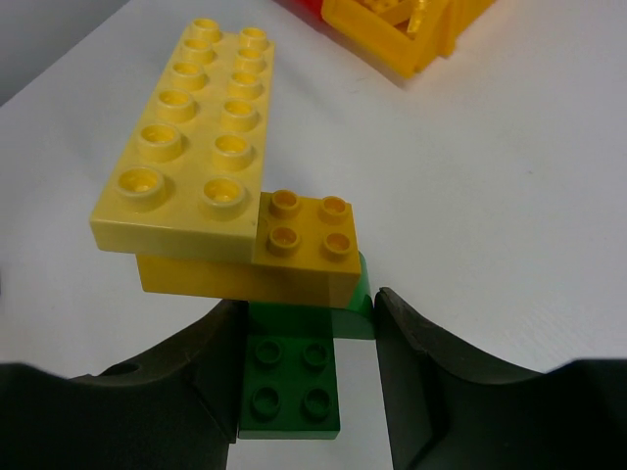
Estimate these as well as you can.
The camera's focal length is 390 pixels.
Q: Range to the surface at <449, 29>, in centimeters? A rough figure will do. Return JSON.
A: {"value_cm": 33}
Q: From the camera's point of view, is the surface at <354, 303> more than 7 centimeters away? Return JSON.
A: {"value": true}
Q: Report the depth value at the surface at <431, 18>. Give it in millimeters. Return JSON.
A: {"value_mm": 303}
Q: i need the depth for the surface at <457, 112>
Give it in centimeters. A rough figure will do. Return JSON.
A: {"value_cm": 34}
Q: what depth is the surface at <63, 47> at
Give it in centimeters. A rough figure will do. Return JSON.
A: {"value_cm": 58}
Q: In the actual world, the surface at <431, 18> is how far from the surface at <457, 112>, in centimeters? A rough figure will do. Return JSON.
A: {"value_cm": 8}
